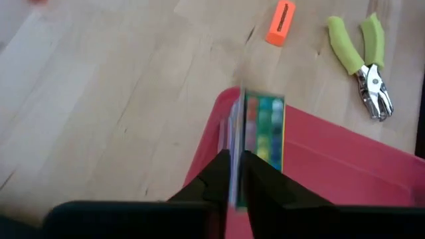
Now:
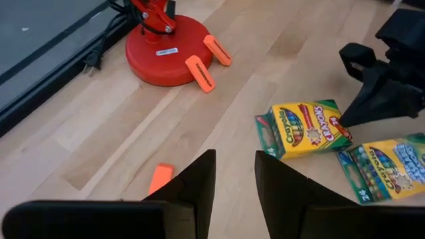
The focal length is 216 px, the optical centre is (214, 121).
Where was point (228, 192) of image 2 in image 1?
out of view
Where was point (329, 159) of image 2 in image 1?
out of view
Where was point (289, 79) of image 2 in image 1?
out of view
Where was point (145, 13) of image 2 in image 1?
out of view
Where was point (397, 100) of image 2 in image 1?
out of view
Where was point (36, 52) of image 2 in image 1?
out of view
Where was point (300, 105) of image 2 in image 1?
out of view
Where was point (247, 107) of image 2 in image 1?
out of view
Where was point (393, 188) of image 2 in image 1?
out of view
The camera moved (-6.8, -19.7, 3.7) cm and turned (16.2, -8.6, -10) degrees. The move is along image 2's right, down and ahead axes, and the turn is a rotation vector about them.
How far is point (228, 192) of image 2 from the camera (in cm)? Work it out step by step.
Match in image 1: out of view, so can't triangulate
Estimated depth ≈ 27.4 cm
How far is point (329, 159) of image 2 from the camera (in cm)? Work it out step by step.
Match in image 1: out of view, so can't triangulate
Estimated depth ≈ 29.8 cm
